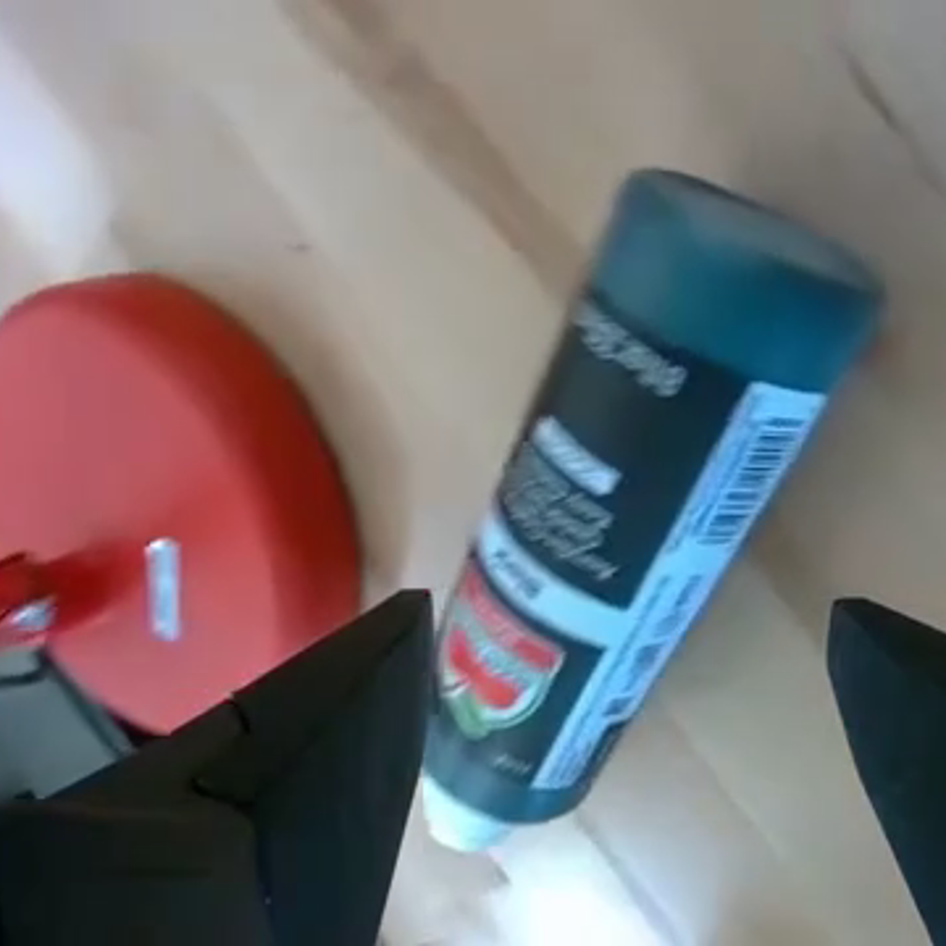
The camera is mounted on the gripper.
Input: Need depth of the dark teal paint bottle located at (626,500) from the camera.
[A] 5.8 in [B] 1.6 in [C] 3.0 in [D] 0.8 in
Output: A
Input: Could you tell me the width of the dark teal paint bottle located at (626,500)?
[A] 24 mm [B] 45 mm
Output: B
